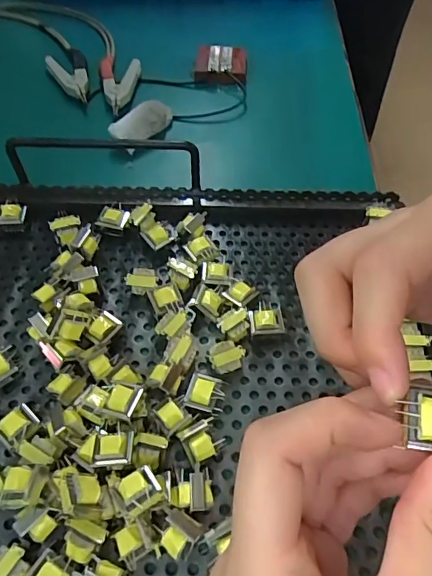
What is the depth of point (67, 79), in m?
0.443
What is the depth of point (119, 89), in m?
0.434
